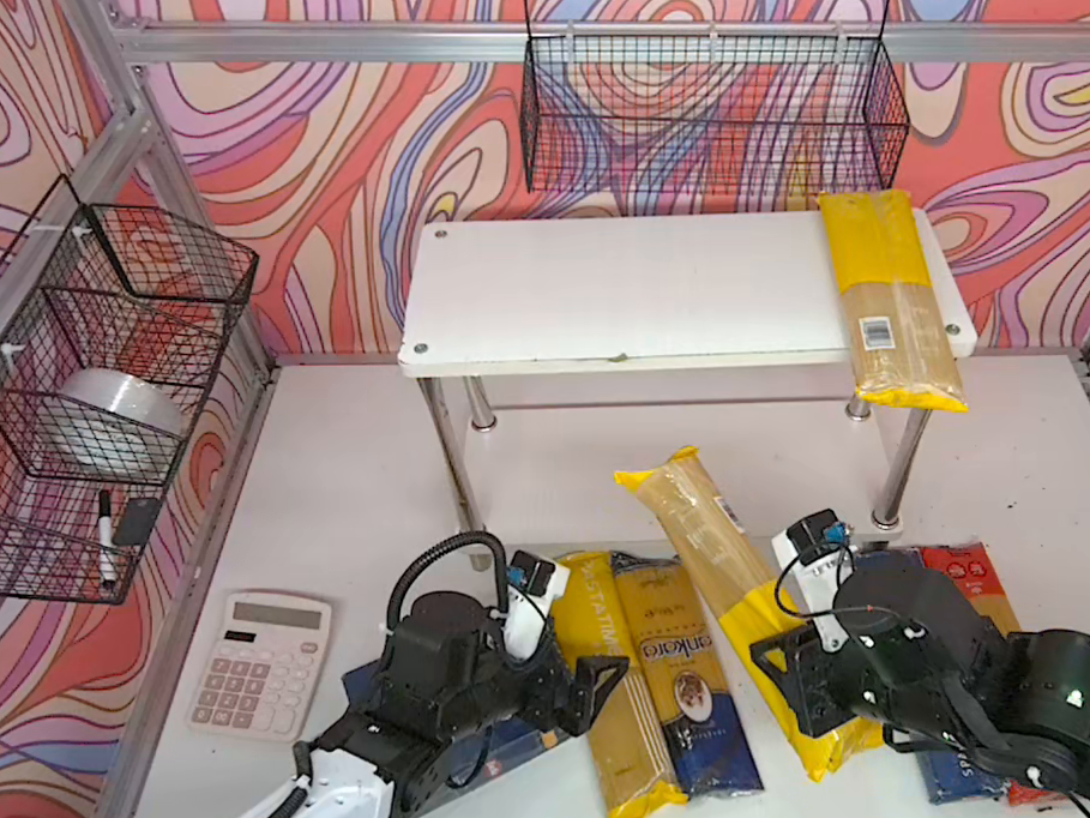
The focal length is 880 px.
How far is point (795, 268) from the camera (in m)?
0.828
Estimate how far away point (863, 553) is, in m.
0.994
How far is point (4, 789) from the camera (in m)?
0.766
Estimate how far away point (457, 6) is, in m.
0.918
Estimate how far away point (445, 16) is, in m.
0.926
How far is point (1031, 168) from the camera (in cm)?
107.3
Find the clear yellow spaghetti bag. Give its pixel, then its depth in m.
(899, 341), 0.727 m
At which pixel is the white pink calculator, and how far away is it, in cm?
(260, 681), 90.4 cm
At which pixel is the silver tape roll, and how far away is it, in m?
(104, 390), 0.752 m
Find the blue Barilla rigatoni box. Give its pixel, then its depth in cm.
(518, 735), 82.5 cm
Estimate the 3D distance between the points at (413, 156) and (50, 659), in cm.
65.2
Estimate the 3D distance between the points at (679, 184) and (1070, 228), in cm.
51.4
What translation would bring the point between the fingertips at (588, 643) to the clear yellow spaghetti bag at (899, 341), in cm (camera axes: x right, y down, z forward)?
26.6, -27.7, -12.0
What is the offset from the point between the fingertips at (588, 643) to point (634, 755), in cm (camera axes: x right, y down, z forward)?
4.5, 11.0, 0.6
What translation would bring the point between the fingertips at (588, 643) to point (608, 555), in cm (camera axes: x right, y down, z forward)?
1.3, -6.4, 15.8
